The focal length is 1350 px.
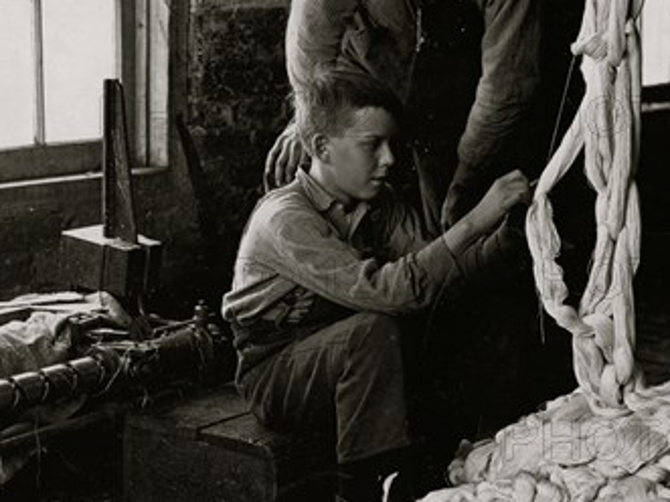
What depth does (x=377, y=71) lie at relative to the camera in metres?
4.34

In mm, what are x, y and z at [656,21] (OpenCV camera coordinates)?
(1825, -1304, 7692)

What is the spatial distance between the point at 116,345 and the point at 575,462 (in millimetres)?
1349

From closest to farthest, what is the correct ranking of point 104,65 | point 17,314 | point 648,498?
point 648,498 < point 17,314 < point 104,65

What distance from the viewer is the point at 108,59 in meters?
4.75

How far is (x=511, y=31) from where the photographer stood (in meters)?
4.23

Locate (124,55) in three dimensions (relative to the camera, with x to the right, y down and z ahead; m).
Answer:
(-0.75, -0.70, 4.80)

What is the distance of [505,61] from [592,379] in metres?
1.29

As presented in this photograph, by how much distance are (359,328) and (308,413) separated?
0.30 metres

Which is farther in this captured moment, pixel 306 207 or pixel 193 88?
pixel 193 88

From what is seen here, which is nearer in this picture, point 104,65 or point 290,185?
point 290,185

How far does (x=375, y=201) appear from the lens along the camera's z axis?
377cm

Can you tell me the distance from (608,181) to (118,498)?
1.91m

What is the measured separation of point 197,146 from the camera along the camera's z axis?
194 inches

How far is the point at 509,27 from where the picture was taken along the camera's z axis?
13.9 ft

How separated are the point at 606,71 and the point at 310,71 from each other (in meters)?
1.42

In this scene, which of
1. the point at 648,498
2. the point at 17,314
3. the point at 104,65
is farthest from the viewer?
the point at 104,65

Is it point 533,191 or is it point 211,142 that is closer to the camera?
point 533,191

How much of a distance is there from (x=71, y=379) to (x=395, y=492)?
0.95 metres

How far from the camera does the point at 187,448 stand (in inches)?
149

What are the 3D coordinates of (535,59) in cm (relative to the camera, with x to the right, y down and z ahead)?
(63, -60, 427)

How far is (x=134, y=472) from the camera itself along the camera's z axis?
394 cm

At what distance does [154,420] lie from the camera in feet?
12.7
